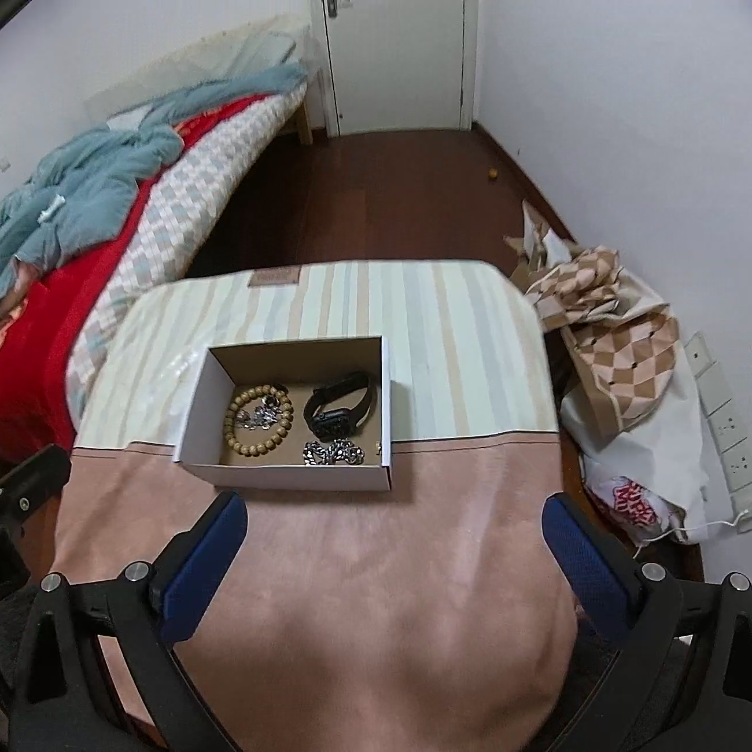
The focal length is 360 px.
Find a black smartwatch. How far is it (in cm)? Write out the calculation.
Position in the image: (336, 424)
Edges: (306, 424), (372, 395)
Apparent size = √((372 - 306)² + (424 - 395)²) = 72 px
Real size ≈ 6.8 cm
Depth = focal length · real size / apparent size = 360 · 6.8 / 72 = 34.0 cm
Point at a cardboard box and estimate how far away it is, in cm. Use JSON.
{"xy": [298, 364], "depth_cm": 34.2}
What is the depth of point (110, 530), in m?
0.283
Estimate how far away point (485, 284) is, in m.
0.426
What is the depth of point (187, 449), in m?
0.273
